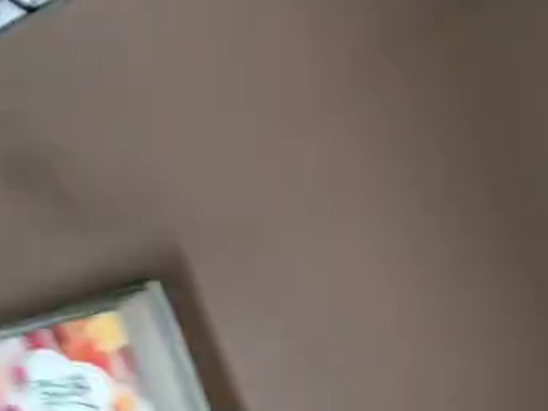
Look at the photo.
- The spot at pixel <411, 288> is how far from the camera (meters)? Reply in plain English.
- It's 0.466m away.
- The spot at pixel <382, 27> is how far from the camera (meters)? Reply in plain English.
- It's 0.442m away.
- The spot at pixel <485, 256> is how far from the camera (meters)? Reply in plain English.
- It's 0.442m away.
